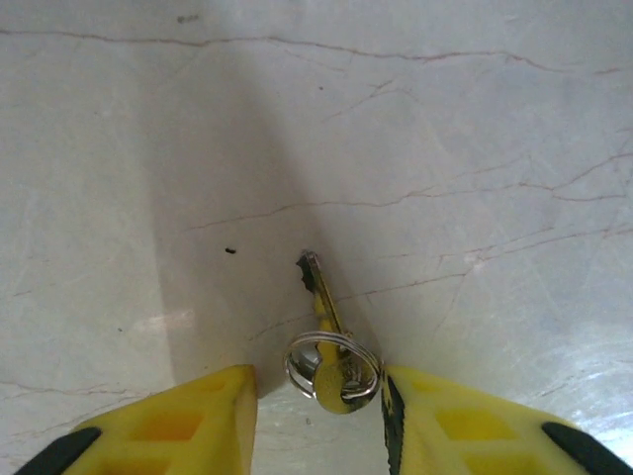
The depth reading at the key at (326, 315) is 3.4in.
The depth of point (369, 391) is 3.5in.
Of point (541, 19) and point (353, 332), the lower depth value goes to point (541, 19).
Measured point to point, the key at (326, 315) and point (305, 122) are 1.6in apart.
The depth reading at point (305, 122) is 2.9in.
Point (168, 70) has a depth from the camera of 2.8in.
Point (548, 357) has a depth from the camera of 3.5in.
